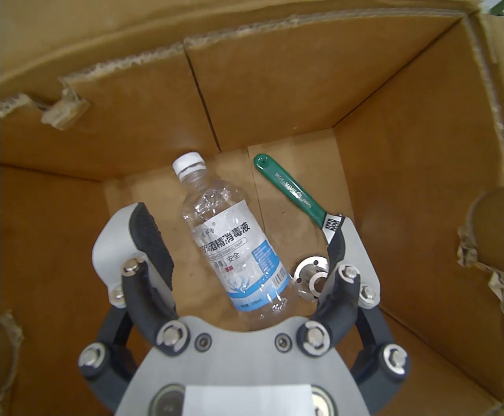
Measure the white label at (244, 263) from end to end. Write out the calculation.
Physical size ≈ 9.0 cm
Edge pixels: (216, 215), (268, 302)
Apparent size = √((268 - 216)² + (302 - 215)²) = 101 px
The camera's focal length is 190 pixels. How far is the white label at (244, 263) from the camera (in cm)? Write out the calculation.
Depth = focal length · physical size / apparent size = 190 · 9.0 / 101 = 16.9 cm
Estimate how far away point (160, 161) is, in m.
0.198
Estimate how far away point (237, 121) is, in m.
0.154
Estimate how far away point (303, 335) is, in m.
0.058
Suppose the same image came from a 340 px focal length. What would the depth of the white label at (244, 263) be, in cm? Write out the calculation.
Depth = focal length · physical size / apparent size = 340 · 9.0 / 101 = 30.3 cm
